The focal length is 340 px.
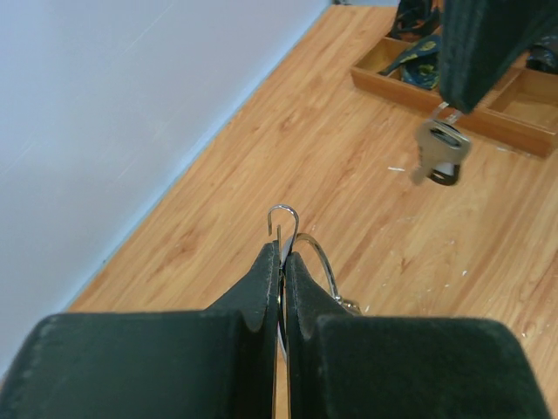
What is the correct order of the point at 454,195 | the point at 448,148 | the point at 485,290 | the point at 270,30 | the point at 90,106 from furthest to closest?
the point at 270,30
the point at 90,106
the point at 454,195
the point at 485,290
the point at 448,148

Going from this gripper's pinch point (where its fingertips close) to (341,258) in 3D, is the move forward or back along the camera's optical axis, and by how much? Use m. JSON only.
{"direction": "forward", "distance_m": 0.340}

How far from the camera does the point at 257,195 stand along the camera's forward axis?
62.0cm

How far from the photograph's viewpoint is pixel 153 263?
25.30 inches

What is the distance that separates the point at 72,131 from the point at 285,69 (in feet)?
1.512

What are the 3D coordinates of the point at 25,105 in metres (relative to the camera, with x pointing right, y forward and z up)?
(-0.409, 0.531, 0.170)

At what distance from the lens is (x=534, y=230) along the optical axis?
0.403 meters

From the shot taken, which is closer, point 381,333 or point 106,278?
point 381,333

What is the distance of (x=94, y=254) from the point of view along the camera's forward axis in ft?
2.307

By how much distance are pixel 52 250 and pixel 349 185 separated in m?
0.567

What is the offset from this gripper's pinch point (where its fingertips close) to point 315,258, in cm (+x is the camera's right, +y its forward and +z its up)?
(4.6, 35.8, -5.0)

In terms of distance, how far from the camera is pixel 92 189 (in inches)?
25.72

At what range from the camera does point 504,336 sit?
33mm

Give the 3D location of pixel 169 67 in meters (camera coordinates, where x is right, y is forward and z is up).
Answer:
(-0.225, 0.663, 0.284)

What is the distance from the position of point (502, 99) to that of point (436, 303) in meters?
0.306

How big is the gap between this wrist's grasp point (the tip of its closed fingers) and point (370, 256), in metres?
0.347

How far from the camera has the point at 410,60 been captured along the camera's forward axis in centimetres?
54.5

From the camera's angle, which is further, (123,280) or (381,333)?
(123,280)

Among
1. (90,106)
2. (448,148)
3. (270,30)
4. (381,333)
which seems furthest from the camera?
(270,30)

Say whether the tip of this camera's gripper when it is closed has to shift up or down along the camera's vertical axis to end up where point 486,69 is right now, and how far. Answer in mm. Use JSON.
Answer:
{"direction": "up", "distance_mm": 71}

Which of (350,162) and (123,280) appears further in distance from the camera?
(123,280)

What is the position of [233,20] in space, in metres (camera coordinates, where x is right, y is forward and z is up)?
(-0.108, 0.715, 0.406)

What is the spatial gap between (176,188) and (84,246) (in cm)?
21.6

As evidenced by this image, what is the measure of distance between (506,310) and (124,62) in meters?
0.694

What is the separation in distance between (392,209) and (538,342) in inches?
8.94

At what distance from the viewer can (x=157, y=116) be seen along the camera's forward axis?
685 mm

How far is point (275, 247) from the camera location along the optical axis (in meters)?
0.143
